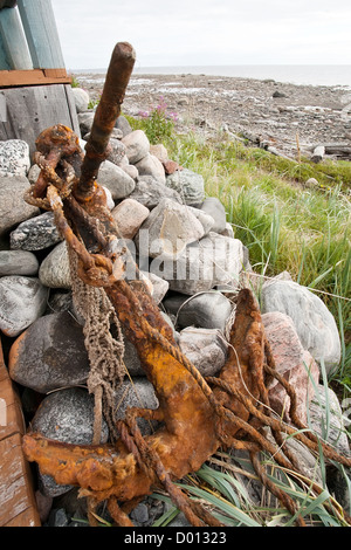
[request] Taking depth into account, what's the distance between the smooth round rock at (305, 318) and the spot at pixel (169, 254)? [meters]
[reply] 0.60
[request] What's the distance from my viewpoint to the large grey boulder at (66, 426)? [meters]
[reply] 1.21
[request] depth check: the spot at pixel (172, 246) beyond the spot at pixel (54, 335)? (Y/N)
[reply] Y
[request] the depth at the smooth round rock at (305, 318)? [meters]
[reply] 1.71
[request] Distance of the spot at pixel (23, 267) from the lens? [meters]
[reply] 1.50
